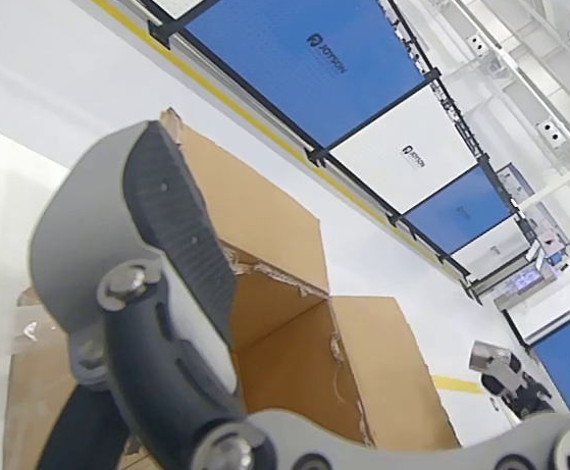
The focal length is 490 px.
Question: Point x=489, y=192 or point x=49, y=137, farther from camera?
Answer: Point x=489, y=192

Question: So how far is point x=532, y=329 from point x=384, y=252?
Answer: 4.81 metres

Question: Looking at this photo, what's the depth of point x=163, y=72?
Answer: 2.51 metres

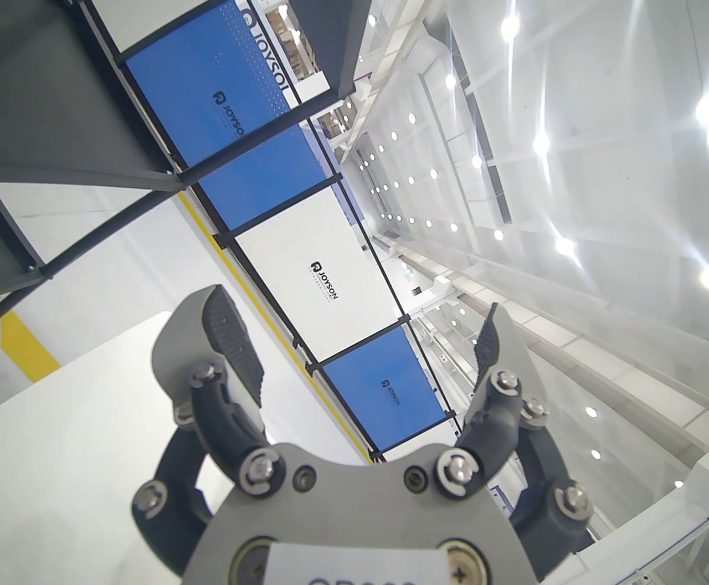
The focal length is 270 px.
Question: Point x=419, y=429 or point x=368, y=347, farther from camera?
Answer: Point x=419, y=429

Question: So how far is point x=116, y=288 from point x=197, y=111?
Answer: 1.65 metres

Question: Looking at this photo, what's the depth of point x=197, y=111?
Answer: 1.96 metres

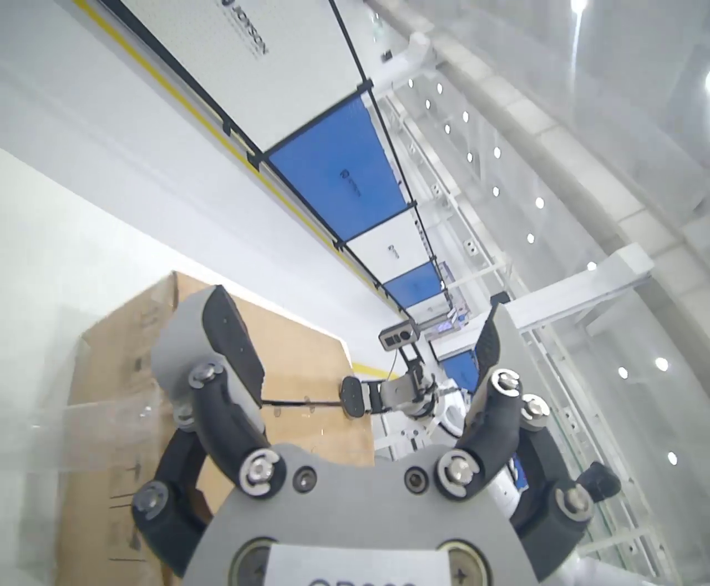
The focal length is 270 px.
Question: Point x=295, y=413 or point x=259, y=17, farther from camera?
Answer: Point x=259, y=17

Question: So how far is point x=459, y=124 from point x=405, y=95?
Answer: 2.32 metres

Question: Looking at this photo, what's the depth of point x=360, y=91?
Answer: 2.03 metres

